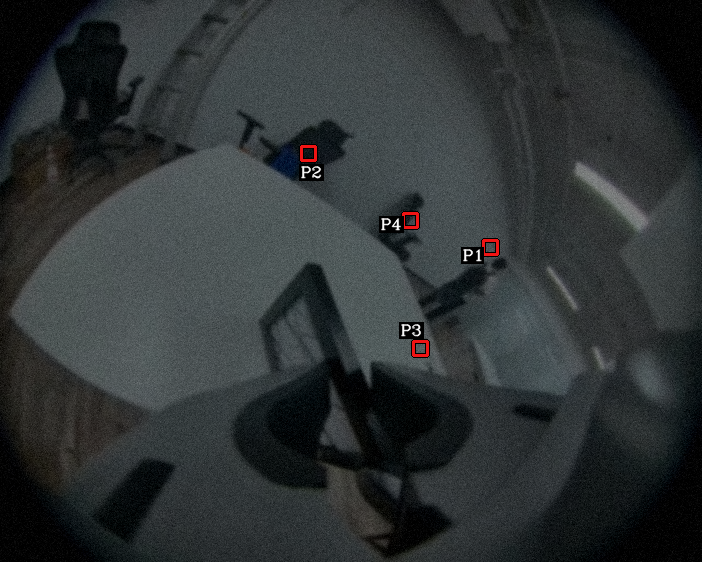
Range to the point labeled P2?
1.07 m
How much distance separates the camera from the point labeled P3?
0.42 m
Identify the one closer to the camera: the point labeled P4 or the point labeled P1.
the point labeled P4
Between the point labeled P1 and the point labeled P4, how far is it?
2.85 m
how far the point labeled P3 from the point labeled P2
1.43 m
